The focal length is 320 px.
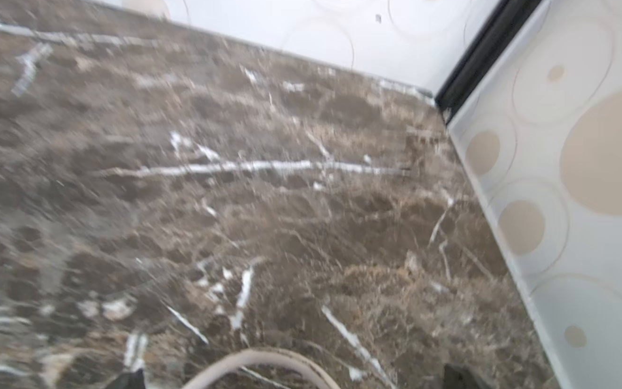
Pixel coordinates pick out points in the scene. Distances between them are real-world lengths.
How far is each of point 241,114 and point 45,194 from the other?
167 mm

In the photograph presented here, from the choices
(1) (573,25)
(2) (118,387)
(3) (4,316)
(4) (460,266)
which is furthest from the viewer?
(1) (573,25)

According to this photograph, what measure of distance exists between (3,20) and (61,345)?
300 mm

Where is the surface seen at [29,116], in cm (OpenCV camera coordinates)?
(-21.3, -5.5, 23.0)

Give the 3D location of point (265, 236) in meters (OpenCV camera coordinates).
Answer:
(-0.035, 0.030, 0.231)

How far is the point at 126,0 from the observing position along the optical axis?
0.38 m

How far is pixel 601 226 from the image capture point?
291 millimetres

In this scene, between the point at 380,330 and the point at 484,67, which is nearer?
the point at 380,330

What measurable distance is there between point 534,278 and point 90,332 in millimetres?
391

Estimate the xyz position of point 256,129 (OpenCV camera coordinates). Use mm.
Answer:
(-52, -57, 299)

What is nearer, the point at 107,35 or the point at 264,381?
the point at 264,381

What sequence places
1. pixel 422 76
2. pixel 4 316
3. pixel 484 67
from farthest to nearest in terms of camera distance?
pixel 422 76
pixel 484 67
pixel 4 316

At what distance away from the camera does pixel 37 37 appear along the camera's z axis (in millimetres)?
283

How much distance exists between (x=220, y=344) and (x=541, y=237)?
13.12 inches

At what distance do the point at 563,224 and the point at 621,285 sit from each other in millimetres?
67

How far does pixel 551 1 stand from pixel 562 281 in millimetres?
288

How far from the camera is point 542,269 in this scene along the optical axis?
0.33 m

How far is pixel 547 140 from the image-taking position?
0.35 meters

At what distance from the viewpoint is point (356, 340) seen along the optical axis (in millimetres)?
205

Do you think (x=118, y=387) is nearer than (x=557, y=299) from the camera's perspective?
Yes

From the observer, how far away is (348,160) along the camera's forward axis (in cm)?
31.3

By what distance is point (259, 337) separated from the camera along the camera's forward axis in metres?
0.19

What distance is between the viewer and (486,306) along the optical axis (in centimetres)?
25.6
